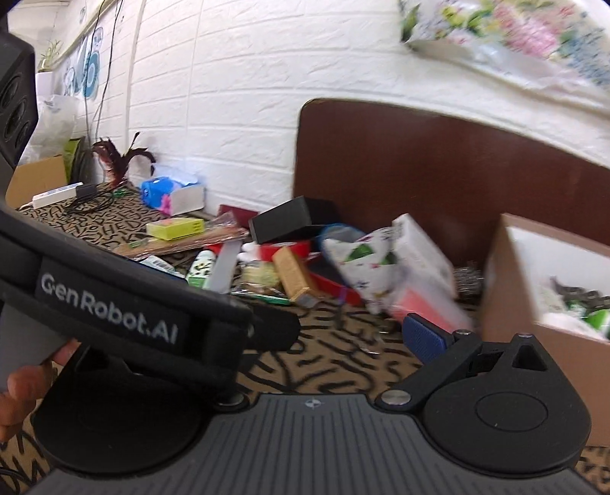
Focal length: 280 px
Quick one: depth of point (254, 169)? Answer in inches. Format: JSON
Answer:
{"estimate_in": 21.4}
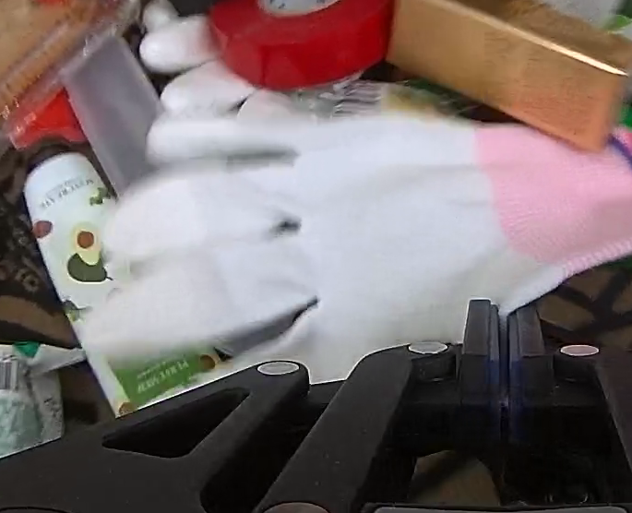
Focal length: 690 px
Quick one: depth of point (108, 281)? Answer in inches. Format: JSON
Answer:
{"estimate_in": 7.8}
